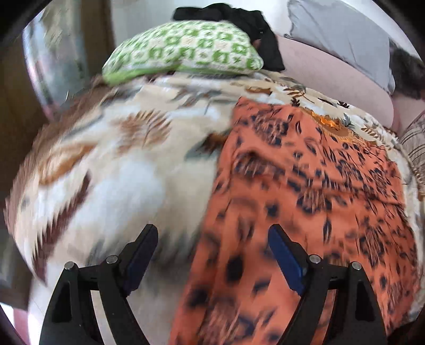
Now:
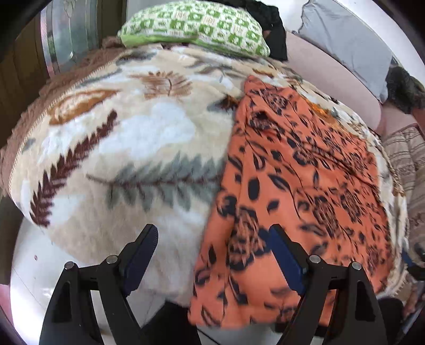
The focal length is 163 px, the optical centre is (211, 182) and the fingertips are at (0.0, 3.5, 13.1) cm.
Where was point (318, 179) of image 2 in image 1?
[331, 228]
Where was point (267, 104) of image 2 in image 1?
[259, 138]
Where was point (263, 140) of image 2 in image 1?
[255, 192]
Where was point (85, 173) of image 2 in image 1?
[66, 247]
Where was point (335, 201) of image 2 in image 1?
[353, 249]
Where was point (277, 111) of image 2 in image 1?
[274, 142]
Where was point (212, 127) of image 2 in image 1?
[187, 185]
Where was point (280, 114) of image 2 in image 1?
[278, 145]
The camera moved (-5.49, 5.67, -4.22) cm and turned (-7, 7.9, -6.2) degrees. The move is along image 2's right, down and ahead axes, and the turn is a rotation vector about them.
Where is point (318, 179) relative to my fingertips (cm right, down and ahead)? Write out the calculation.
In image 1: (331, 228)
Lens distortion: too large to triangulate
Estimated depth ≈ 22.8 cm
Right of the camera ≈ 17.7 cm
Down from the camera ≈ -0.5 cm
From the fingertips = (right, down, depth) - fingertips = (17.7, -0.5, 22.8) - (0.0, 3.5, 13.1) = (17.7, -4.0, 9.7) cm
Between the fingers? no
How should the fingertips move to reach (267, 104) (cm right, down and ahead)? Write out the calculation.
In image 1: (259, 138)
Lens distortion: too large to triangulate
Estimated depth ≈ 25.9 cm
Right of the camera ≈ 10.0 cm
Down from the camera ≈ -14.1 cm
From the fingertips = (right, down, depth) - fingertips = (10.0, -14.1, 25.9) - (0.0, 3.5, 13.1) = (10.0, -17.6, 12.8) cm
Between the fingers? no
